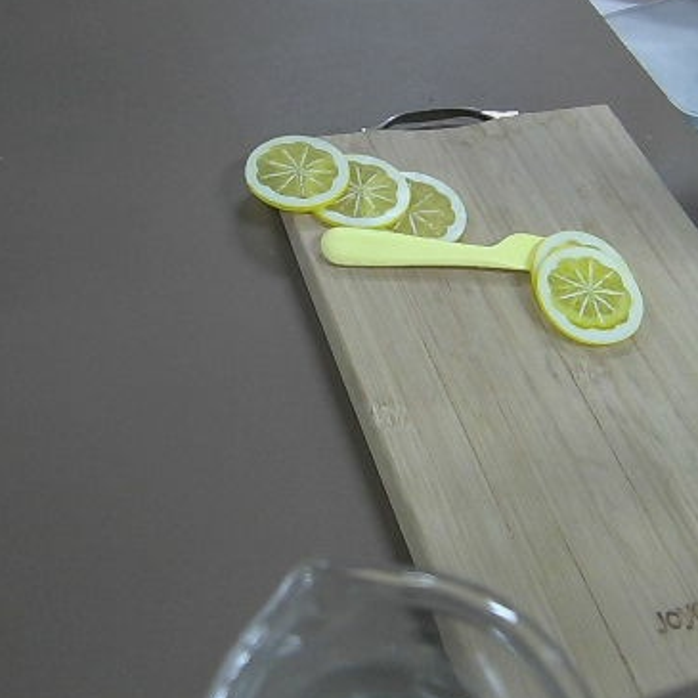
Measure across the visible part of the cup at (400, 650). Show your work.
Physical size ≈ 13.1 cm
Endpoints: (230, 650), (561, 650)
Size in the image = 561 - 230 = 331 px
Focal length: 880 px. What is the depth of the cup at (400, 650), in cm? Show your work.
Distance = focal length · physical size / size in the image = 880 · 13.1 / 331 = 34.8 cm
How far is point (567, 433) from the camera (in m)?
0.42
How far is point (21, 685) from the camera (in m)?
0.33
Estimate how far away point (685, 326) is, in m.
0.47
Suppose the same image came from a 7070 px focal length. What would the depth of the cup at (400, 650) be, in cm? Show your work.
Distance = focal length · physical size / size in the image = 7070 · 13.1 / 331 = 279.8 cm
